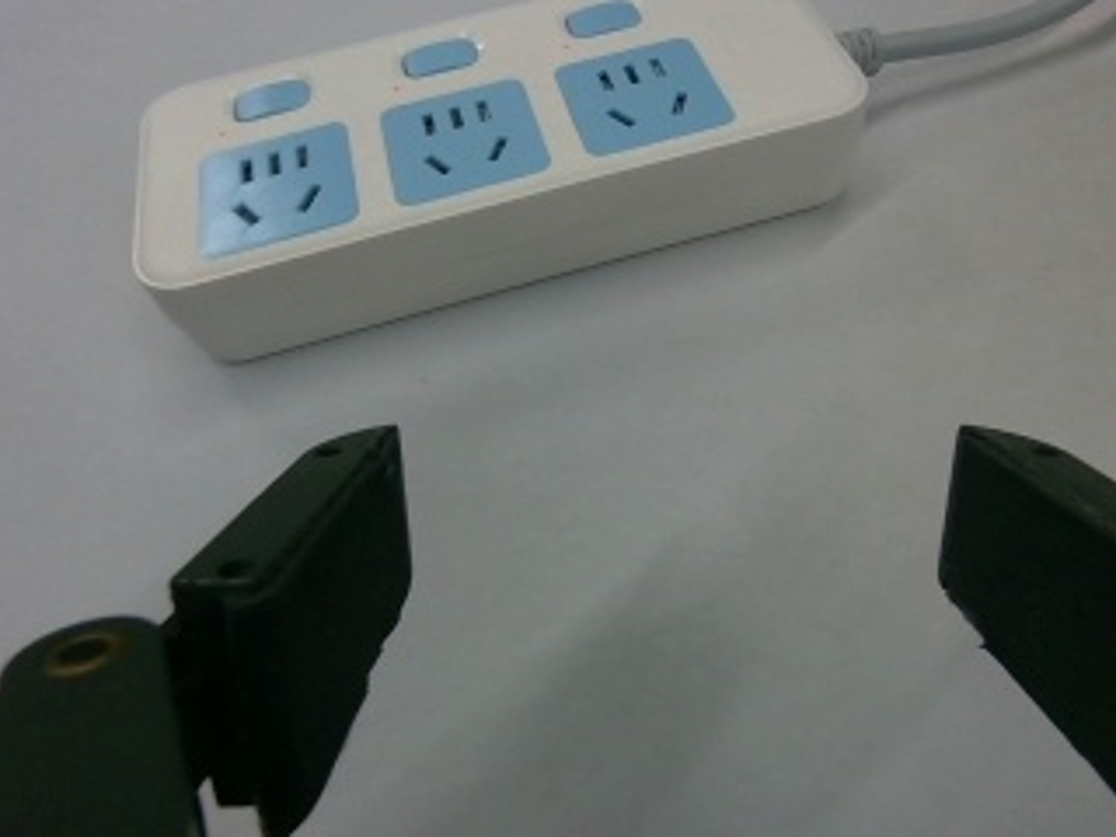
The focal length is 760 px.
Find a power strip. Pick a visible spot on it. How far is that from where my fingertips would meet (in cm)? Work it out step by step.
Where the fingertips would meet: at (682, 469), depth: about 11.4 cm
Power strip: at (489, 165), depth: about 16.5 cm
Ahead = object depth - fingertip depth = 16.5 - 11.4 = 5.1 cm
Right of the fingertips: about -3.7 cm
Down from the fingertips: about -6.3 cm
Distance = sqrt(ahead^2 + right^2 + down^2) = sqrt(5.1^2 + (-3.7)^2 + (-6.3)^2) = 8.9 cm
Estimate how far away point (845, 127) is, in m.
0.17
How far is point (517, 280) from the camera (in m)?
0.18
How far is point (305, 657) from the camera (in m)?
0.07
